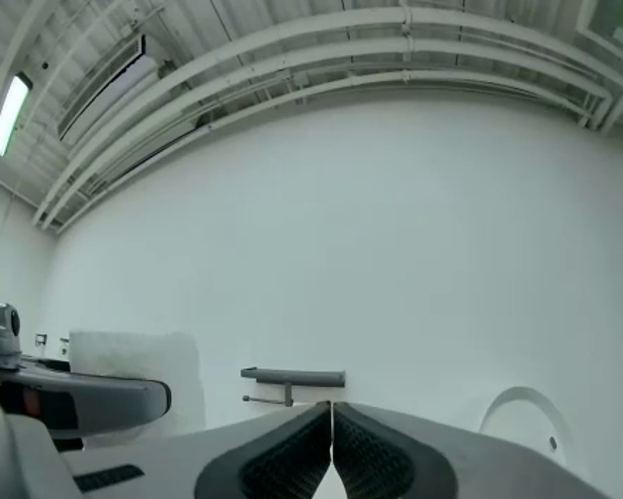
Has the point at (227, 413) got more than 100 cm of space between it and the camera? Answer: No.
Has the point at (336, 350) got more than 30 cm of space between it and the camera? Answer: Yes.
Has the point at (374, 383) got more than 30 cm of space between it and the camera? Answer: Yes.
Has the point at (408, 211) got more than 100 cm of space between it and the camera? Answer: No.
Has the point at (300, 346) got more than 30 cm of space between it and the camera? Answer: Yes.
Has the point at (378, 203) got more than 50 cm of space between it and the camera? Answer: Yes.
